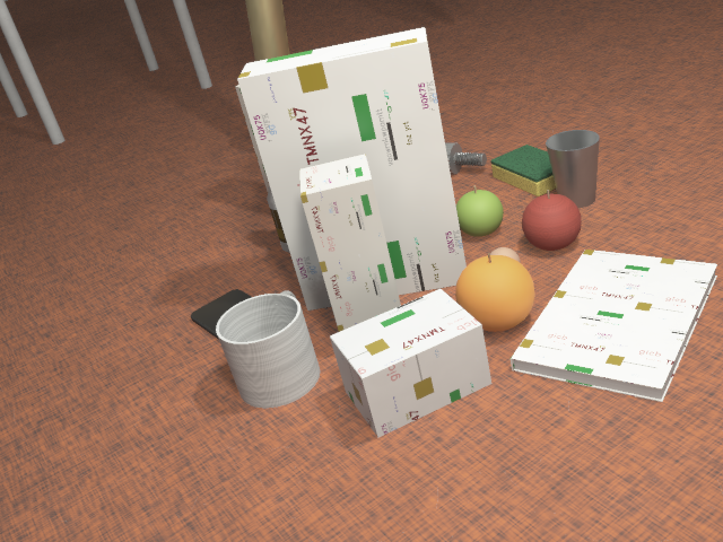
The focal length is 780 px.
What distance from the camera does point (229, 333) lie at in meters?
0.822

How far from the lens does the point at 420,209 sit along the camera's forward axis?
87.0 cm

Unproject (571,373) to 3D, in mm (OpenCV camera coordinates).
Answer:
(198, 96, 725)

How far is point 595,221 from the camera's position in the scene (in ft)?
3.204

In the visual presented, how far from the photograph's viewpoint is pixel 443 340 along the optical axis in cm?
70.9

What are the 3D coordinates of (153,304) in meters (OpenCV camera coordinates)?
(-0.277, 0.044, 1.043)

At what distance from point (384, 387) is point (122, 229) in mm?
734

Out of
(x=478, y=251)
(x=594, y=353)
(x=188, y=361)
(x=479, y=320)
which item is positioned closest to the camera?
(x=594, y=353)

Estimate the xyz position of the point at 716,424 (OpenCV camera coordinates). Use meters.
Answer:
(0.300, 0.129, 0.645)

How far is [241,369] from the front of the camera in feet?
2.564

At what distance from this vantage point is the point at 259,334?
85.2 cm

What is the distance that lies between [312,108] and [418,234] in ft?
0.613

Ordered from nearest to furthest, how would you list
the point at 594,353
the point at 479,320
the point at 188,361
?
the point at 594,353
the point at 479,320
the point at 188,361

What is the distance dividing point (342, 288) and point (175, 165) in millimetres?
804

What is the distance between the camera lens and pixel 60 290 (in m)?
1.139

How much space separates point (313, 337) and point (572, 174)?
39.3 cm

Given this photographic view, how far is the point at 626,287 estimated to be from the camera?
0.815 meters

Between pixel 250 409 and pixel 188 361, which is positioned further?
pixel 188 361

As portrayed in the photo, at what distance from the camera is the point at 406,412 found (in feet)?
2.376

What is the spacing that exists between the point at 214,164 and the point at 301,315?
747 millimetres

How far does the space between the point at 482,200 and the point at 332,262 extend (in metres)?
0.273

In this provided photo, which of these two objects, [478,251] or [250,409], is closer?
[250,409]

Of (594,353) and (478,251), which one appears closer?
(594,353)
